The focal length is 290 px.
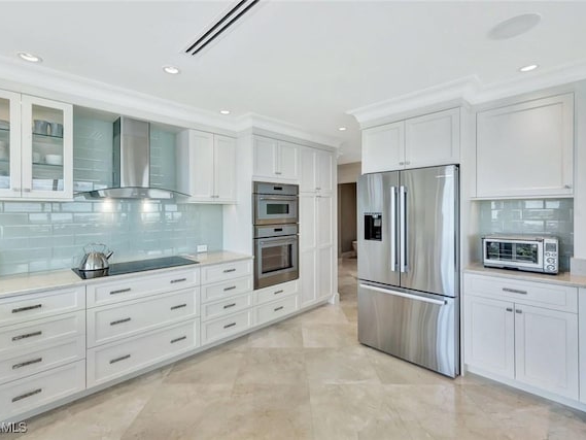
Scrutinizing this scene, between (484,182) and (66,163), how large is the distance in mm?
3696

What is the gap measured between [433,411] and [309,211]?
8.58ft

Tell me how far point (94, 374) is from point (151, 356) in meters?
0.45

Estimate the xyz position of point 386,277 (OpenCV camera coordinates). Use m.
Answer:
(0.94, 0.58, 2.99)

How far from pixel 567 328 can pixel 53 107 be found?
169 inches

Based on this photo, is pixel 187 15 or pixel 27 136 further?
pixel 27 136

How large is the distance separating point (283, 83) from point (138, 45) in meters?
1.13

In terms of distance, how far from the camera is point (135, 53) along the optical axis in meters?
2.01

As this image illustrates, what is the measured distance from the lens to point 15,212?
94.0 inches

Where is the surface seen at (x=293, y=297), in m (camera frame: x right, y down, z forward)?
(0.00, 1.04, 3.96)

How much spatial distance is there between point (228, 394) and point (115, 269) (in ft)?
4.78

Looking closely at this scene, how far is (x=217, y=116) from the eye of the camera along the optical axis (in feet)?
11.1

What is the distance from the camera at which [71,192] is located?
2.44 m

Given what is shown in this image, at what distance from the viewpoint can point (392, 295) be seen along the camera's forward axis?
2.95 metres

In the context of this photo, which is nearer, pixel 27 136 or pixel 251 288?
pixel 27 136

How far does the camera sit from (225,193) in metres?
3.52

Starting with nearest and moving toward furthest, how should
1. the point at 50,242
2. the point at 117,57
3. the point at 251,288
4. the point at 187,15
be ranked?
the point at 187,15, the point at 117,57, the point at 50,242, the point at 251,288

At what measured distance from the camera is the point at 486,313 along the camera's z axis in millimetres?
2530

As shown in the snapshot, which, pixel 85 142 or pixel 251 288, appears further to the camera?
pixel 251 288

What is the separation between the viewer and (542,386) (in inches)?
89.7

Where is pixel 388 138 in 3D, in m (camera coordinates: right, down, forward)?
(0.98, -0.84, 3.05)

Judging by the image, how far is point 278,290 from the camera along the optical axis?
12.4 feet

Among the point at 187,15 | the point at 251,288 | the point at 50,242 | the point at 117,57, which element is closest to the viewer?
the point at 187,15
